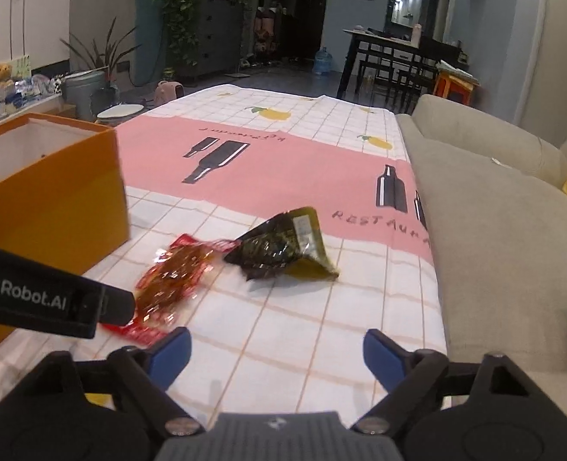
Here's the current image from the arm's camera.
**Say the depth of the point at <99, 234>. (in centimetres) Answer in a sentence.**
Along the camera's viewing axis, the point at <99, 234> is 26.0 cm out.

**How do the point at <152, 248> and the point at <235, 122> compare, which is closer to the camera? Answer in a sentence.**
Depth-wise, of the point at <152, 248> and the point at <235, 122>, the nearer is the point at <152, 248>.

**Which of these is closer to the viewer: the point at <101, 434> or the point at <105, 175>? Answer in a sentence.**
Out of the point at <101, 434> and the point at <105, 175>, closest to the camera is the point at <101, 434>.

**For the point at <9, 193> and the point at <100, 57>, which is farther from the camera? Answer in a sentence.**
When the point at <9, 193> and the point at <100, 57> are compared by camera distance, the farther is the point at <100, 57>.

